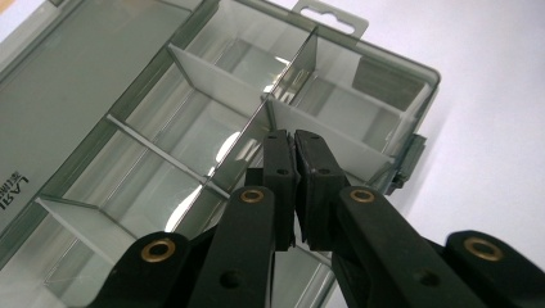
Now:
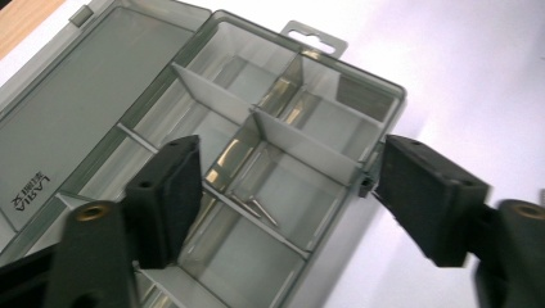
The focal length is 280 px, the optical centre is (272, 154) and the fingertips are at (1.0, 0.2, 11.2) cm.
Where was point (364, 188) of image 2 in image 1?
[393, 185]
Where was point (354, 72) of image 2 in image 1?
[378, 54]
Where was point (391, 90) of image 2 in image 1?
[422, 75]
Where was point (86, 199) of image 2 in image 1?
[73, 203]
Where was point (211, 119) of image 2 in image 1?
[212, 110]
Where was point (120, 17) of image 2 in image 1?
out of view
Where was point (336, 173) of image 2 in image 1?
[357, 169]
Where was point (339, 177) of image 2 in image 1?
[361, 173]
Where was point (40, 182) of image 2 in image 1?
[17, 184]
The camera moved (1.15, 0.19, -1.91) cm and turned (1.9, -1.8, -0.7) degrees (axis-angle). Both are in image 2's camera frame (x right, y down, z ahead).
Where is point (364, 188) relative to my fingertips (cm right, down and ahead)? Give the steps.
Same point in image 1: (393, 185)
Lens distortion: small
Without the rotation = (393, 185) rotated by (-1.9, 1.8, 0.7) degrees = (404, 197)
Shift in x = 404 − 364 = 40 px
Pixels from centre = 404 − 272 = 132 px
Depth = (focal length × move right − pixels from centre × move ahead) / shift = (280 × 1.15 − 132 × (-1.91)) / 40 = (322 − (-252.12)) / 40 = 574.12 / 40 = 14.4 cm
Right of the camera = (x − centre x) × depth / focal length = (364 − 272) × 14.4 / 280 = 4.7 cm
Down from the camera = (y − centre y) × depth / focal length = (188 − 154) × 14.4 / 280 = 1.7 cm
Offset = (right, down, depth) − fingertips = (4.7, 1.7, 14.4) − (1.0, 0.2, 11.2) = (3.7, 1.5, 3.2) cm
Between the fingers? no
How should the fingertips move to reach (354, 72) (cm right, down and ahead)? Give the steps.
Same point in image 1: (378, 54)
Lens distortion: small
Without the rotation = (378, 54) rotated by (-1.9, 1.8, 0.7) degrees = (388, 65)
Shift in x = 388 − 354 = 34 px
Pixels from centre = 388 − 272 = 116 px
Depth = (focal length × move right − pixels from centre × move ahead) / shift = (280 × 1.15 − 116 × (-1.91)) / 34 = (322 − (-221.56)) / 34 = 543.56 / 34 = 16.0 cm
Right of the camera = (x − centre x) × depth / focal length = (354 − 272) × 16.0 / 280 = 4.7 cm
Down from the camera = (y − centre y) × depth / focal length = (72 − 154) × 16.0 / 280 = -4.7 cm
Offset = (right, down, depth) − fingertips = (4.7, -4.7, 16.0) − (1.0, 0.2, 11.2) = (3.7, -4.9, 4.8) cm
Between the fingers? no
